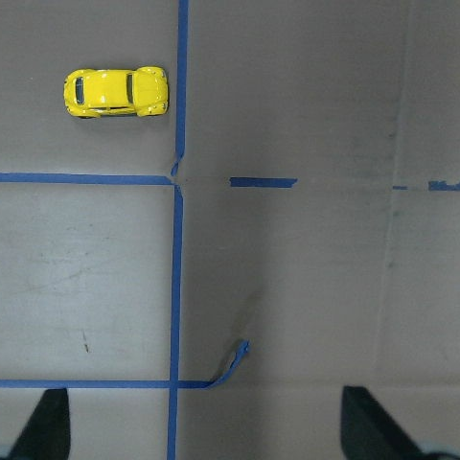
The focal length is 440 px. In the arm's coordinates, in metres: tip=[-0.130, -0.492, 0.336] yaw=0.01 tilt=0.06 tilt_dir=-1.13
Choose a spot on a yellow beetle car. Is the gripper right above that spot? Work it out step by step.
Yellow beetle car: at (95, 93)
Going straight down, the gripper lands at: (177, 236)
Offset right in the picture ~ -0.081 m
Offset up in the picture ~ 0.148 m
Picture right, in the arm's axes = (cos(yaw), sin(yaw)) = (cos(0.01), sin(0.01)) = (1.000, 0.010)
Picture up, in the arm's axes = (-sin(yaw), cos(yaw)) = (-0.010, 1.000)
Move = offset right * picture right + offset up * picture up = -0.081 * (1.000, 0.010) + 0.148 * (-0.010, 1.000) = (-0.082, 0.147) m
New position = tip + move = (-0.130, -0.492) + (-0.082, 0.147) = (-0.212, -0.345) m
Length of the move = sqrt((-0.082)**2 + 0.147**2) = 0.168 m
Lined up (within 0.02 m)? 0.168 >= 0.02, so no
